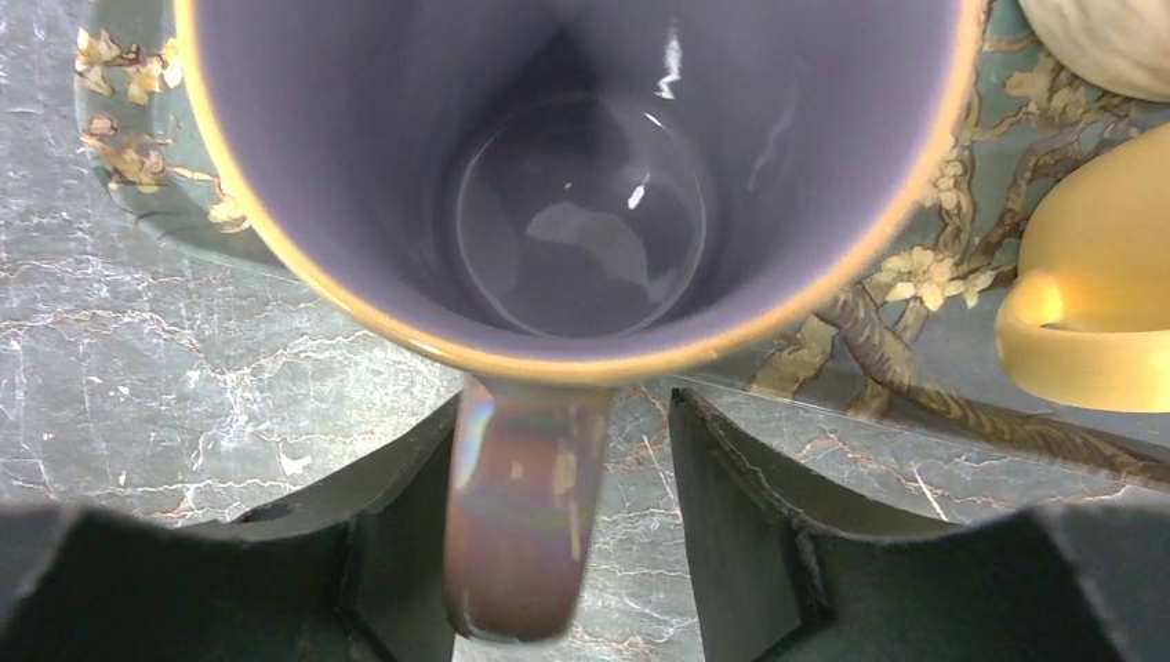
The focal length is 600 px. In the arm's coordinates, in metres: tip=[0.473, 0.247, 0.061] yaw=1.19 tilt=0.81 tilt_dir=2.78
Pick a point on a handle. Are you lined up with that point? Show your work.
Handle: pixel (530, 428)
Going straight down, the gripper lands at: (575, 399)
Offset right in the picture: about -0.002 m
Offset up in the picture: about 0.011 m (measured in the arm's xy plane; from this camera angle, the point appears below the landing spot)
Picture right, in the arm's axes = (cos(yaw), sin(yaw)) = (cos(1.19), sin(1.19)) = (0.372, 0.928)
Picture up, in the arm's axes = (-sin(yaw), cos(yaw)) = (-0.928, 0.372)
Move = offset right * picture right + offset up * picture up = -0.002 * (0.372, 0.928) + 0.011 * (-0.928, 0.372) = (-0.011, 0.002) m
New position = tip + move = (0.473, 0.247) + (-0.011, 0.002) = (0.462, 0.249) m
Length of the move = sqrt((-0.011)^2 + 0.002^2) = 0.011 m
Lined up (within 0.02 m)? 0.011 < 0.02, so yes
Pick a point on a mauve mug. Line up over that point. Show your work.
Mauve mug: pixel (574, 185)
Going straight down, the gripper lands at: (575, 399)
Offset right in the picture: about -0.001 m
Offset up in the picture: about 0.057 m
Picture right, in the arm's axes = (cos(yaw), sin(yaw)) = (cos(1.19), sin(1.19)) = (0.372, 0.928)
Picture up, in the arm's axes = (-sin(yaw), cos(yaw)) = (-0.928, 0.372)
Move = offset right * picture right + offset up * picture up = -0.001 * (0.372, 0.928) + 0.057 * (-0.928, 0.372) = (-0.053, 0.020) m
New position = tip + move = (0.473, 0.247) + (-0.053, 0.020) = (0.420, 0.267) m
Length of the move = sqrt((-0.053)^2 + 0.020^2) = 0.057 m
Lined up before moving (within 0.02 m)? 0.057 >= 0.02, so no
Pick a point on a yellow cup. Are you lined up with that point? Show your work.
Yellow cup: pixel (1107, 207)
Going straight down, the gripper lands at: (575, 399)
Offset right in the picture: about 0.128 m
Offset up in the picture: about 0.046 m
Picture right, in the arm's axes = (cos(yaw), sin(yaw)) = (cos(1.19), sin(1.19)) = (0.372, 0.928)
Picture up, in the arm's axes = (-sin(yaw), cos(yaw)) = (-0.928, 0.372)
Move = offset right * picture right + offset up * picture up = 0.128 * (0.372, 0.928) + 0.046 * (-0.928, 0.372) = (0.005, 0.136) m
New position = tip + move = (0.473, 0.247) + (0.005, 0.136) = (0.478, 0.383) m
Length of the move = sqrt(0.005^2 + 0.136^2) = 0.136 m
Lined up (within 0.02 m)? 0.136 >= 0.02, so no
